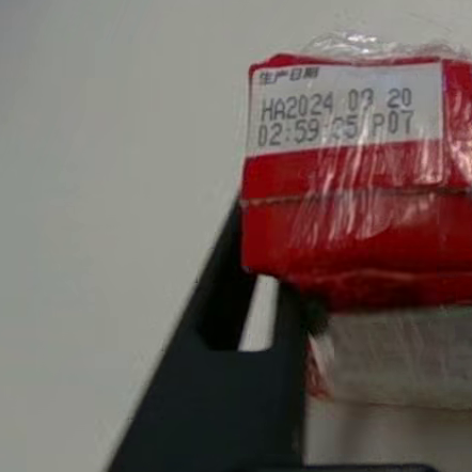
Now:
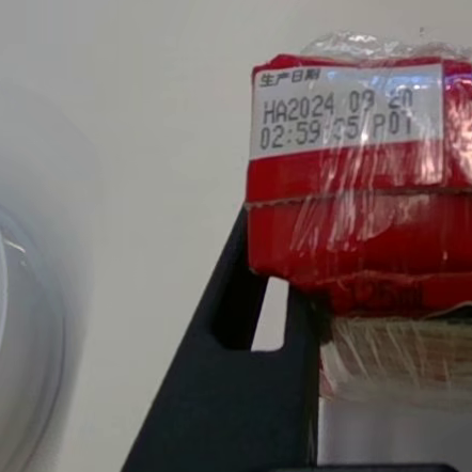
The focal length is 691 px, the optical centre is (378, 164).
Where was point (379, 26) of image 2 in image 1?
out of view
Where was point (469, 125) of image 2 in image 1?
moved
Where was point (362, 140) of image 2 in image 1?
moved
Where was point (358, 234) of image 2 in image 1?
moved
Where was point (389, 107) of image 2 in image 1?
moved
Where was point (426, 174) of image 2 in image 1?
moved
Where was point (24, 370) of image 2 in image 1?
out of view
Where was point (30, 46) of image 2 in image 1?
out of view
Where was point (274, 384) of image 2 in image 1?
on the gripper
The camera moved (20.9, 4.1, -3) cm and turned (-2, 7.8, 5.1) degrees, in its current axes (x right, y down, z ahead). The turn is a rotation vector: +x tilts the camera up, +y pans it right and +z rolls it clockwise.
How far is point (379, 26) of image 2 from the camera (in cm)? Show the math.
Match in image 1: out of view, so can't triangulate
Depth by eye ~ 21.8 cm
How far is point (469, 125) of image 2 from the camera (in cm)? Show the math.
Match in image 1: it moved, so can't triangulate
Depth by eye ~ 8.2 cm
